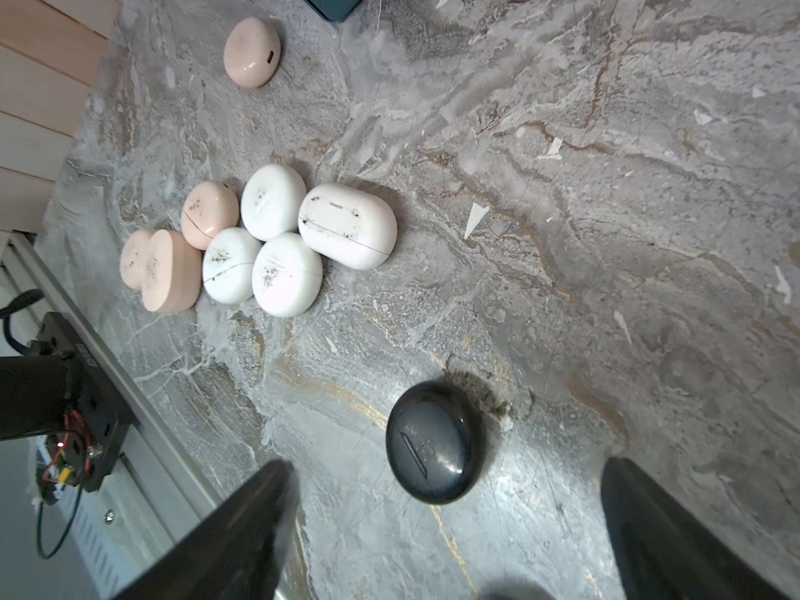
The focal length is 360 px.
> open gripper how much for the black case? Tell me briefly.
Close to 4.7 centimetres.
